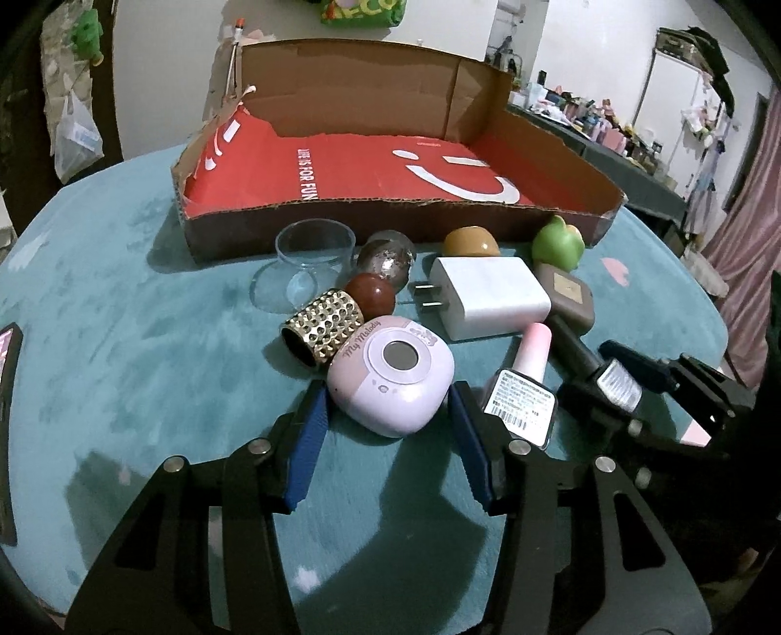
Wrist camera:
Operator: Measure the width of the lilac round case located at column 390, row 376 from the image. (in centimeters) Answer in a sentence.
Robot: The real width of the lilac round case located at column 390, row 376 is roughly 4.4 centimeters.
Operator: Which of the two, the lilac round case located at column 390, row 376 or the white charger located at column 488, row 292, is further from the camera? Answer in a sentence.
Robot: Between the white charger located at column 488, row 292 and the lilac round case located at column 390, row 376, the one that lies farther from the camera is the white charger.
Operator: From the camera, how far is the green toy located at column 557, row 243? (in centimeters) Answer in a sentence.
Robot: Relative to the camera, the green toy located at column 557, row 243 sits at a depth of 18.7 centimeters.
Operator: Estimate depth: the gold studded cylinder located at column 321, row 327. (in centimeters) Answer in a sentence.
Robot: From the viewpoint of this photo, the gold studded cylinder located at column 321, row 327 is 12.2 centimeters away.
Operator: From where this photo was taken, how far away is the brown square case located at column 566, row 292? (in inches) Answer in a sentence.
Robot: Measured from the camera, the brown square case located at column 566, row 292 is 6.6 inches away.
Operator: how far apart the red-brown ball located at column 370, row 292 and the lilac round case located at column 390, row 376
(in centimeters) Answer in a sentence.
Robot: Measured point to point, the red-brown ball located at column 370, row 292 and the lilac round case located at column 390, row 376 are 4.6 centimeters apart.
